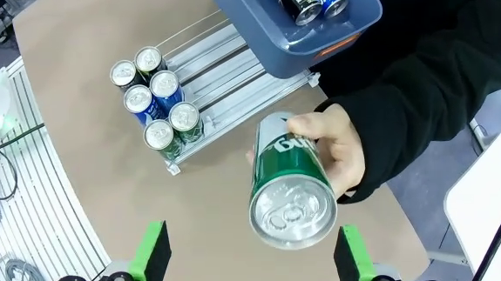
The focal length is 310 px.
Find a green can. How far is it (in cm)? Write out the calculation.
Position in the image: (159, 136)
Edge pixels: (153, 149), (173, 130)
Size in the image = sqrt((173 - 153)**2 + (149 - 130)**2) = 28 px
Real size ~ 4.6 cm
Depth = focal length * real size / size in the image = 310 * 4.6 / 28 = 50.9 cm
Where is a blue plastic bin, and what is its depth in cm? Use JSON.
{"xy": [253, 23], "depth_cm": 41.2}
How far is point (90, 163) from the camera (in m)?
0.642
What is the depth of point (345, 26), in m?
0.487
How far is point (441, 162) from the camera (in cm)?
161.8
